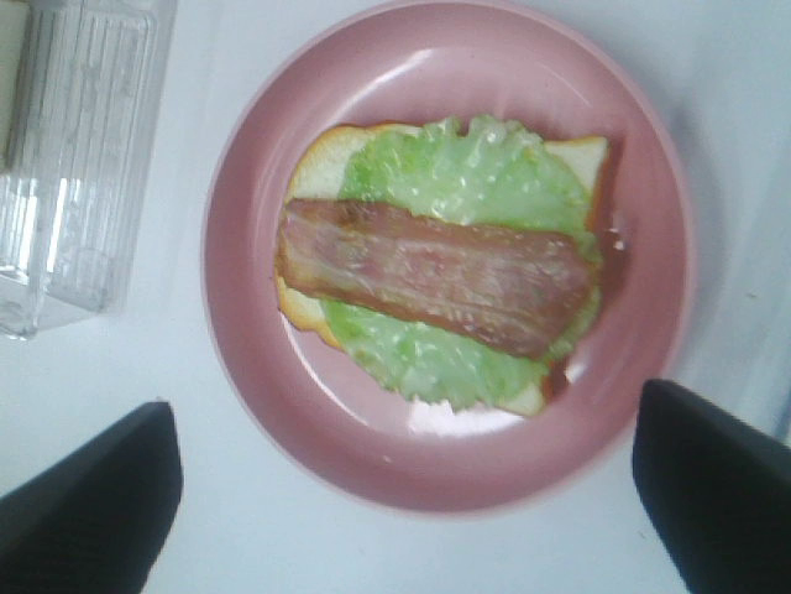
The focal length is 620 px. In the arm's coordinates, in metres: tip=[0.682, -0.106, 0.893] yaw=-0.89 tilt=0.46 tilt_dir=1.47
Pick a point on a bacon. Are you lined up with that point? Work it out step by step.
Bacon: pixel (503, 287)
Spot straight below the gripper: (492, 345)
Error right in the picture ≈ 0.004 m
Error up in the picture ≈ 0.021 m
Picture right, in the arm's axes = (cos(yaw), sin(yaw)) = (cos(-0.89), sin(-0.89)) = (0.629, -0.777)
Picture up, in the arm's axes = (-sin(yaw), cos(yaw)) = (0.777, 0.629)
Move = error right × picture right + error up × picture up = 0.004 × (0.629, -0.777) + 0.021 × (0.777, 0.629) = (0.019, 0.010) m
New position = tip + move = (0.682, -0.106) + (0.019, 0.010) = (0.701, -0.096) m
Length of the move = √(0.019² + 0.010²) = 0.021 m
Lined up (within 0.02 m)? 0.021 ≥ 0.02, so no
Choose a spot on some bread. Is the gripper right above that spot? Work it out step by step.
Bread: pixel (317, 178)
Spot straight below the gripper: (492, 345)
Error right in the picture ≈ -0.078 m
Error up in the picture ≈ 0.064 m
Picture right, in the arm's axes = (cos(yaw), sin(yaw)) = (cos(-0.89), sin(-0.89)) = (0.629, -0.777)
Picture up, in the arm's axes = (-sin(yaw), cos(yaw)) = (0.777, 0.629)
Move = error right × picture right + error up × picture up = -0.078 × (0.629, -0.777) + 0.064 × (0.777, 0.629) = (0.001, 0.101) m
New position = tip + move = (0.682, -0.106) + (0.001, 0.101) = (0.683, -0.005) m
Length of the move = √(0.001² + 0.101²) = 0.101 m
Lined up (within 0.02 m)? 0.101 ≥ 0.02, so no
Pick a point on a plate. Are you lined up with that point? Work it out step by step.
Plate: pixel (415, 62)
Spot straight below the gripper: (492, 345)
Error right in the picture ≈ -0.036 m
Error up in the picture ≈ 0.111 m
Picture right, in the arm's axes = (cos(yaw), sin(yaw)) = (cos(-0.89), sin(-0.89)) = (0.629, -0.777)
Picture up, in the arm's axes = (-sin(yaw), cos(yaw)) = (0.777, 0.629)
Move = error right × picture right + error up × picture up = -0.036 × (0.629, -0.777) + 0.111 × (0.777, 0.629) = (0.064, 0.098) m
New position = tip + move = (0.682, -0.106) + (0.064, 0.098) = (0.746, -0.008) m
Length of the move = √(0.064² + 0.098²) = 0.117 m
Lined up (within 0.02 m)? 0.117 ≥ 0.02, so no
